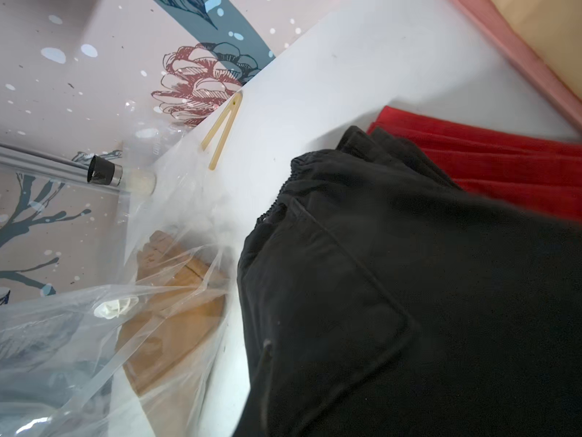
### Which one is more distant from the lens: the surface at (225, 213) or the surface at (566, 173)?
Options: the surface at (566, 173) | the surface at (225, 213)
the surface at (225, 213)

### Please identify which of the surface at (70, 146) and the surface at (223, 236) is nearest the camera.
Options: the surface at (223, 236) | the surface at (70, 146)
the surface at (223, 236)

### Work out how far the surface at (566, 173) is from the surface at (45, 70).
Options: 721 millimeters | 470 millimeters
721 millimeters

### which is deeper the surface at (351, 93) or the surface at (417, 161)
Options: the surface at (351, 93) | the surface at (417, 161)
the surface at (351, 93)

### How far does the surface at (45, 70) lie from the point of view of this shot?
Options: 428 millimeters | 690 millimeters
428 millimeters

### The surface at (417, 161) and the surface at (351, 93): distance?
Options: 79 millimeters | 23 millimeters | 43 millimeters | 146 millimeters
146 millimeters

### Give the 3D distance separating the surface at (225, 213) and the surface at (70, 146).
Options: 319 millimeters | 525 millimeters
525 millimeters

